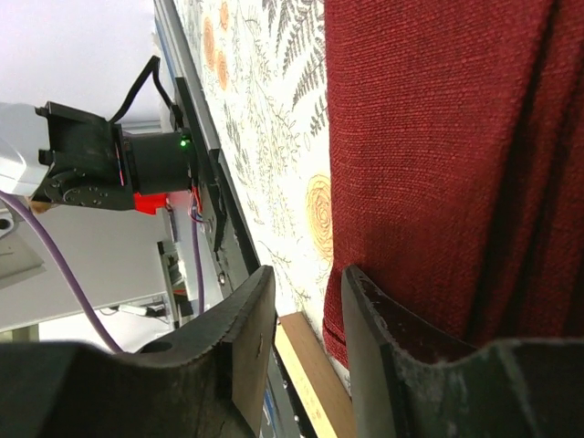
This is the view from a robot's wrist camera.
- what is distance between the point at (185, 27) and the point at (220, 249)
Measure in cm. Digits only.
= 22.5
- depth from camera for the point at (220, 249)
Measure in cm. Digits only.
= 40.0
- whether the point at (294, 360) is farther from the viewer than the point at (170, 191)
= No.
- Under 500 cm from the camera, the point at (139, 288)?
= Yes.
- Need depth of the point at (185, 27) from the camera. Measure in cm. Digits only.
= 40.0
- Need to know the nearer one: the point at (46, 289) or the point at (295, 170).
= point at (295, 170)
